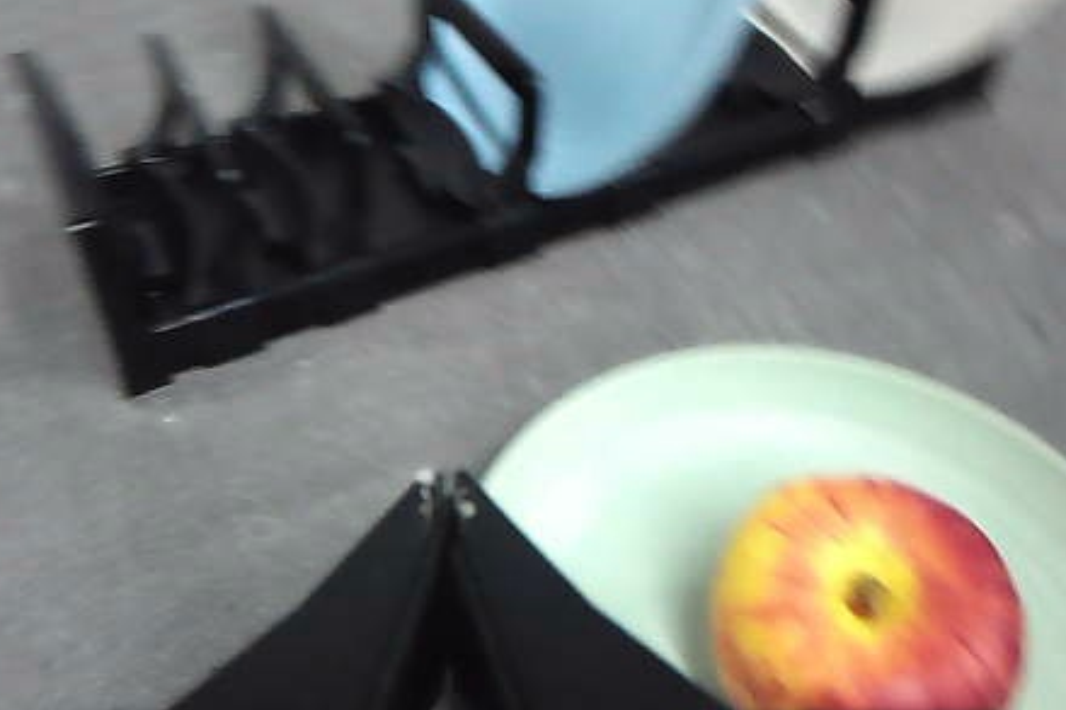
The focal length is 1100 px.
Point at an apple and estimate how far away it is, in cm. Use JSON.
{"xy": [866, 599], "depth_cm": 26.7}
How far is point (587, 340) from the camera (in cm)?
41.1
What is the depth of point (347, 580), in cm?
10.2
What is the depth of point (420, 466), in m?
0.371
